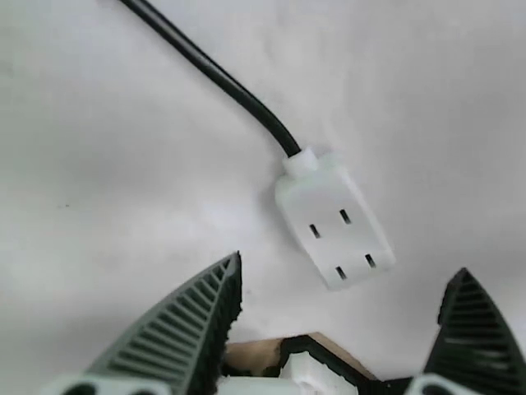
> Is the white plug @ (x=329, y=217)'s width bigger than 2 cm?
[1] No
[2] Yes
2
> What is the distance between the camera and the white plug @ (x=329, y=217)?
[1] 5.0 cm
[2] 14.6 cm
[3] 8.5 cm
2
